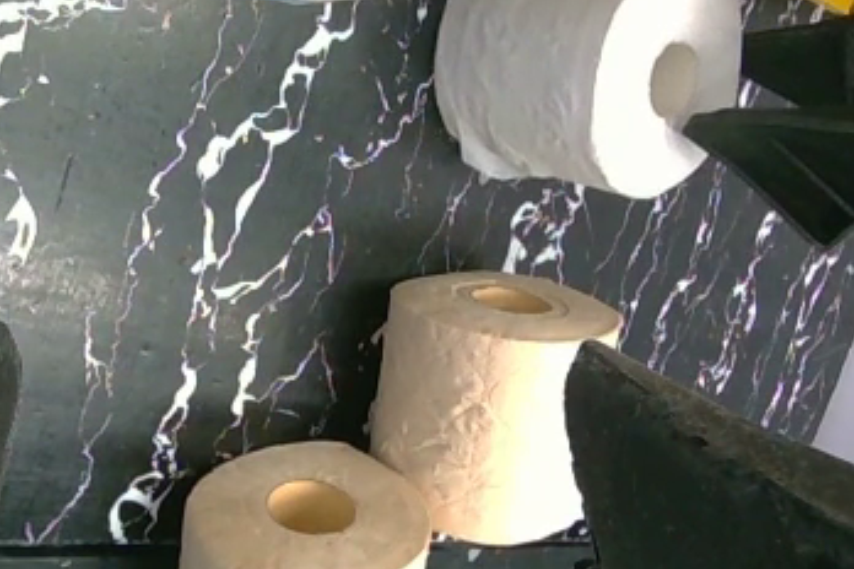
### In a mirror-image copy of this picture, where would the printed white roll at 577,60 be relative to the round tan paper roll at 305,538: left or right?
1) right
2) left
2

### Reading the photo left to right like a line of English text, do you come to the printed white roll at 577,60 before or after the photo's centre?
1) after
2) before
1

